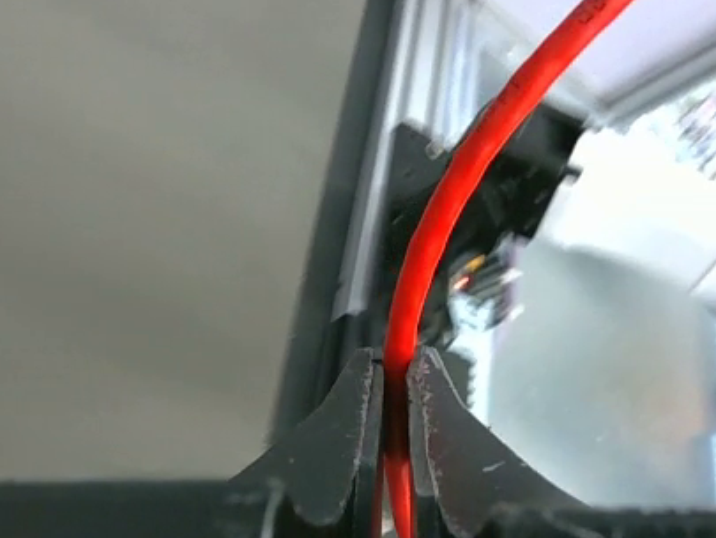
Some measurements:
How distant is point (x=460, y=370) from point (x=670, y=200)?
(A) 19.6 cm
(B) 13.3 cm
A
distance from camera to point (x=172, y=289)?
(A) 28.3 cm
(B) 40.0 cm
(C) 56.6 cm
B
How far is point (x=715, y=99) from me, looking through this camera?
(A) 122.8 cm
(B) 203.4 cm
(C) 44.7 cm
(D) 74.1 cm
D
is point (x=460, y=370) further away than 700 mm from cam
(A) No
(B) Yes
A
